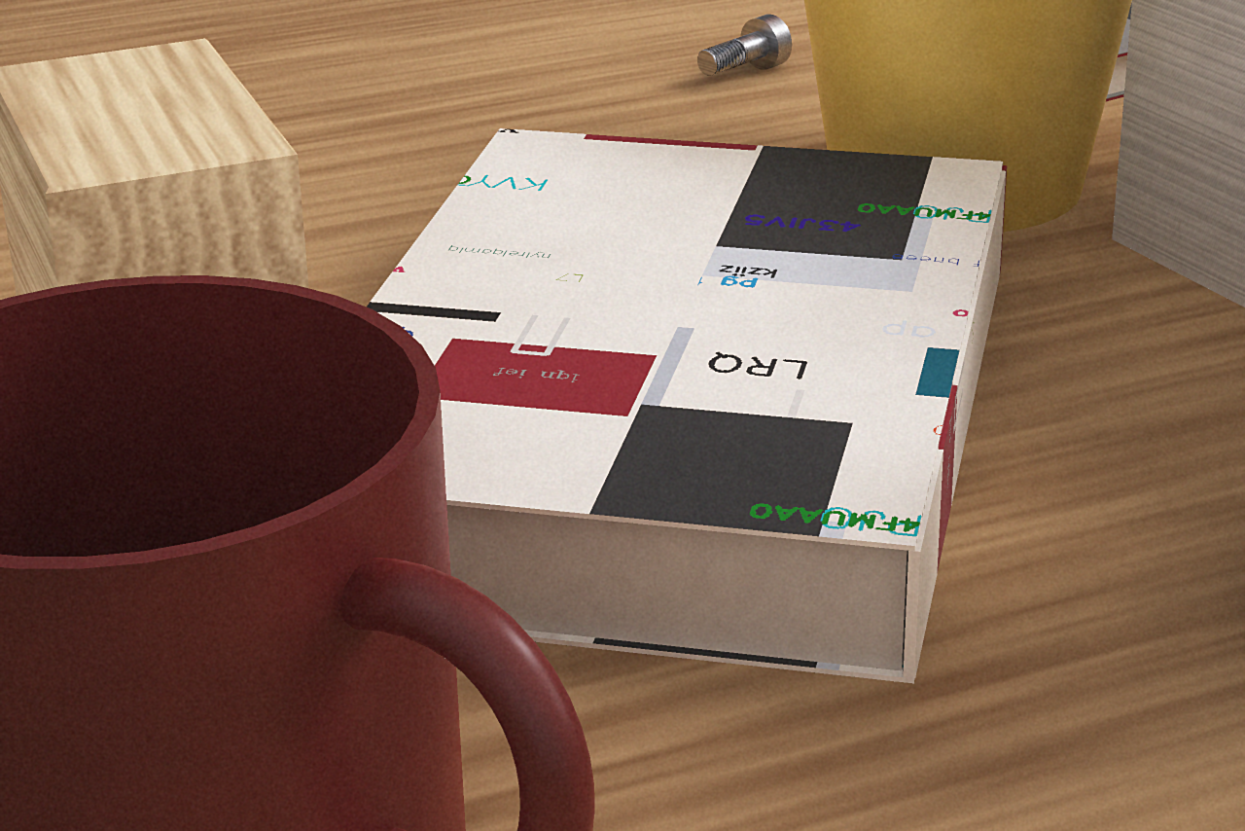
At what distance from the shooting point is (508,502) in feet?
1.393

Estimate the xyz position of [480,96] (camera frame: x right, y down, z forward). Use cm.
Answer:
(-4.1, -9.1, 69.0)

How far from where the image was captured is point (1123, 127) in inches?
22.75

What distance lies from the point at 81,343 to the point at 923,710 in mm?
154

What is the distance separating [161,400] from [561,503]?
0.244 feet

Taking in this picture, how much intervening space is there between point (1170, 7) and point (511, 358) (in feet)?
0.611

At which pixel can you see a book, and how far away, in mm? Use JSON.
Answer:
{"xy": [706, 389], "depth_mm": 462}

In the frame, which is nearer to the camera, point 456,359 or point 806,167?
point 456,359

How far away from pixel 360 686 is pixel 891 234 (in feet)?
0.754

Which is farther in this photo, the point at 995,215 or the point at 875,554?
the point at 995,215

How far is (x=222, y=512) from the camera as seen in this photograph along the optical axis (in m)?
0.400

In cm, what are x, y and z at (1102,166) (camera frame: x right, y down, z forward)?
(12.6, -6.5, 63.4)

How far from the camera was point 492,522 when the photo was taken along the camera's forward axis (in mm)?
428

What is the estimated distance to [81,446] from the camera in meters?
0.391

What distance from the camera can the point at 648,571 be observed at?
426mm

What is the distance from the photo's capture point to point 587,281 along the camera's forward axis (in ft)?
1.665

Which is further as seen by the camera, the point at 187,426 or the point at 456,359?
the point at 456,359

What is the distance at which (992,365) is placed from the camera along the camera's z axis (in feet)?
1.744
